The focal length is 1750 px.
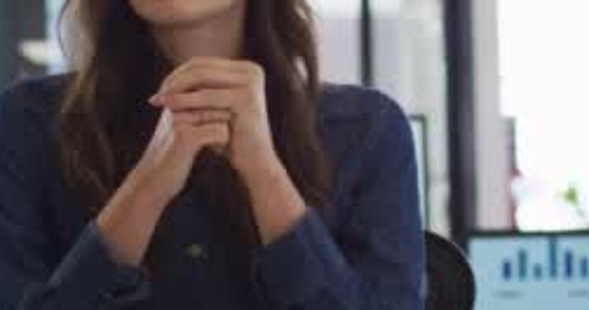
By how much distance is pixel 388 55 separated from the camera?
22.0ft

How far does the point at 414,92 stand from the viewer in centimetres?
654

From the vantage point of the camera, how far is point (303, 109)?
6.79 feet

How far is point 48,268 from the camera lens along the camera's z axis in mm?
2004

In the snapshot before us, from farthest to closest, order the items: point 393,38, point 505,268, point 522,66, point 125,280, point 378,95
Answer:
point 522,66 → point 393,38 → point 505,268 → point 378,95 → point 125,280

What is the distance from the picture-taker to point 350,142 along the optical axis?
6.87 ft

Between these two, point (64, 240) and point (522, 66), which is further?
point (522, 66)

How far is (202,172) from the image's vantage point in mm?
2050

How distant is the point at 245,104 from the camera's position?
1869 millimetres

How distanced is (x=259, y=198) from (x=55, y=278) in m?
0.24

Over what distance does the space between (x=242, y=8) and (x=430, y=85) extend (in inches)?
165

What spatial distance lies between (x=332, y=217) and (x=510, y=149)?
400 cm

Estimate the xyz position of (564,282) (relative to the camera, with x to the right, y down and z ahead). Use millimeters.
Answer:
(591, 280, 3875)

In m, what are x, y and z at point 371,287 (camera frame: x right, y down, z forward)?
(0.09, 0.15, 1.97)

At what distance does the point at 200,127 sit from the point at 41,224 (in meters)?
0.28

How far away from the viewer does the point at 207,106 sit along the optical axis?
6.08 feet

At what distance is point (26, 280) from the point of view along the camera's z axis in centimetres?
196

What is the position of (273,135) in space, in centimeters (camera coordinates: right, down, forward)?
(-3, -2, 208)

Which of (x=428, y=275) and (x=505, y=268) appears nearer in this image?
(x=428, y=275)

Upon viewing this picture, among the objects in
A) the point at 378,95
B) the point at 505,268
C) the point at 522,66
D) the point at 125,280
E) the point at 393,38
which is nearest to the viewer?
the point at 125,280

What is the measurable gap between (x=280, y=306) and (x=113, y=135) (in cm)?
33

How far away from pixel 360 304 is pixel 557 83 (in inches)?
324

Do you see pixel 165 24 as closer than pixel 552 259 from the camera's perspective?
Yes
